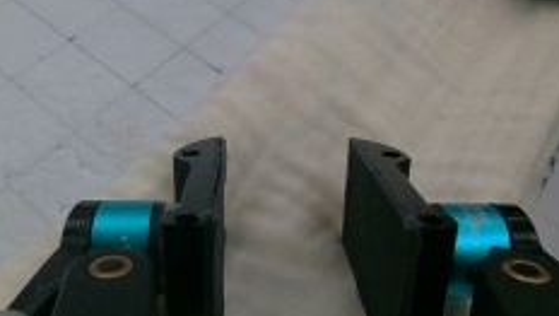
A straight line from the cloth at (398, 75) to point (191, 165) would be 6.9 cm long.
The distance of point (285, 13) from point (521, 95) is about 6.8 cm.
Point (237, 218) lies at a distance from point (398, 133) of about 4.5 cm.
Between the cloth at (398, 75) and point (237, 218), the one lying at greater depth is the cloth at (398, 75).
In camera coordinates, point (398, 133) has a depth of 11.9 cm.
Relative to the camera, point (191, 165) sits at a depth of 8.6 cm.
